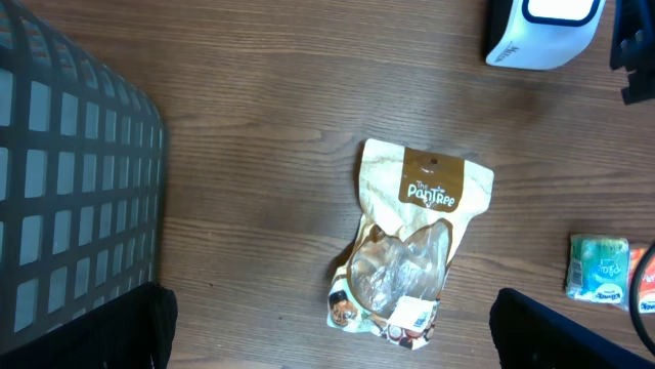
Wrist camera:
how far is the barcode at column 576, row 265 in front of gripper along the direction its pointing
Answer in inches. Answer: 9.1 inches
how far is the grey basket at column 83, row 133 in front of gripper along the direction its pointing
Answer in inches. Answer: 5.6 inches
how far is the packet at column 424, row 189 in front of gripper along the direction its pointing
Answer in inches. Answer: 9.6 inches
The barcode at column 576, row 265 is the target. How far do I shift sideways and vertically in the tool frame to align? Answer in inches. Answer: right 11.3 inches; down 7.1 inches
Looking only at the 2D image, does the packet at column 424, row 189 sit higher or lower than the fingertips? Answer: higher
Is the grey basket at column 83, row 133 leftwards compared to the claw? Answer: yes
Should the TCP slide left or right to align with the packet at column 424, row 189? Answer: right
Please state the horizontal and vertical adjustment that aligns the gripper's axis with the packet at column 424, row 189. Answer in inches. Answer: right 4.0 inches; down 3.4 inches
